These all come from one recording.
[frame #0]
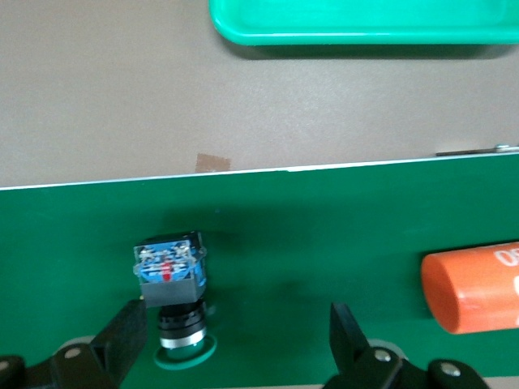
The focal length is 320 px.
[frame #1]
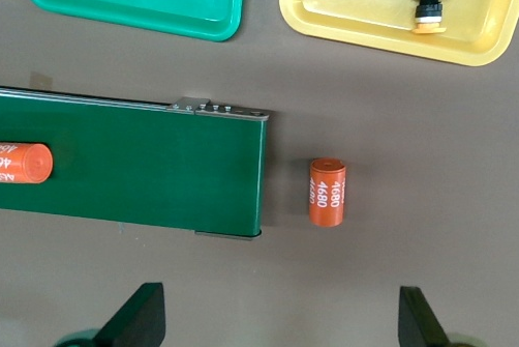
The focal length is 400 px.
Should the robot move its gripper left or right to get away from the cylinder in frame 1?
right
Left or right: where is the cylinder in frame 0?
right
